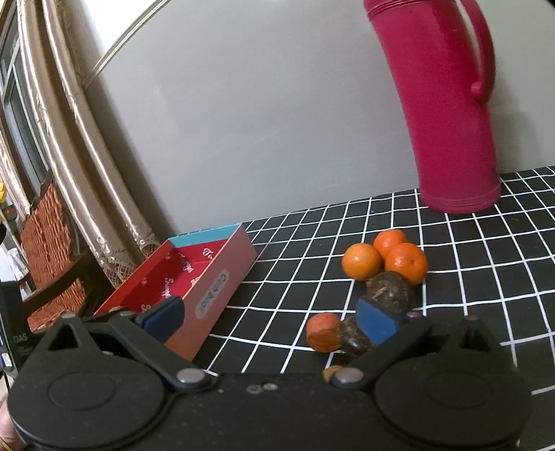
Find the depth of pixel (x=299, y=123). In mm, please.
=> 454 millimetres
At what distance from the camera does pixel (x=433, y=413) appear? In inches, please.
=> 1.5 inches
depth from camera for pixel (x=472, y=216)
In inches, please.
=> 10.9 inches
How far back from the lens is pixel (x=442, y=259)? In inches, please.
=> 9.7 inches
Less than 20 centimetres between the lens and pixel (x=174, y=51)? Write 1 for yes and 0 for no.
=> 0
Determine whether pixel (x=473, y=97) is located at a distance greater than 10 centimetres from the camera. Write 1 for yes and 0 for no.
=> 1
